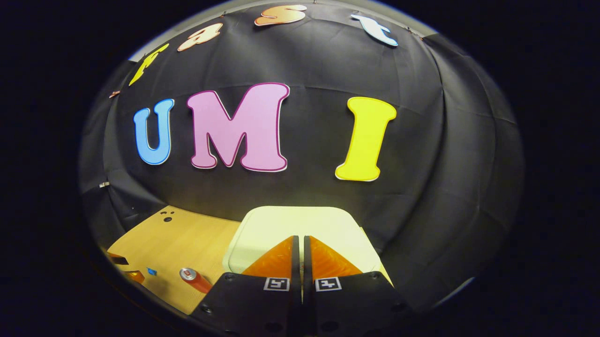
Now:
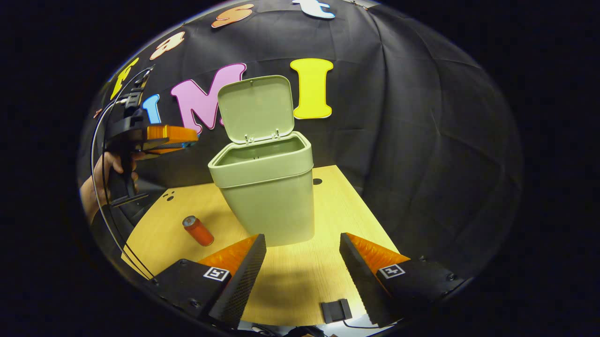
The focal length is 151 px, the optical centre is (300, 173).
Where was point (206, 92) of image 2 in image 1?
[230, 116]
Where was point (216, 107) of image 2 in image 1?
[240, 140]
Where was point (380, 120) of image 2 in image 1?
[423, 184]
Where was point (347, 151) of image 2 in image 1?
[379, 215]
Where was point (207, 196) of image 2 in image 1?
[210, 235]
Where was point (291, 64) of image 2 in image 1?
[349, 102]
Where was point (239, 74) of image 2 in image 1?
[278, 100]
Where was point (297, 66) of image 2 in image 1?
[356, 106]
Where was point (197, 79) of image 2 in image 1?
[222, 93]
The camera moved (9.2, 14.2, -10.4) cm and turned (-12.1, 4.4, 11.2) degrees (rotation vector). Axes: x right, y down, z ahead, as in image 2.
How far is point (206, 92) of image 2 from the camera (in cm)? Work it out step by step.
In image 1: (230, 116)
Lens distortion: too large to triangulate
Estimated depth: about 43.9 cm
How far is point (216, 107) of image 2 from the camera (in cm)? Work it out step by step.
In image 1: (240, 140)
Lens distortion: too large to triangulate
Estimated depth: about 49.4 cm
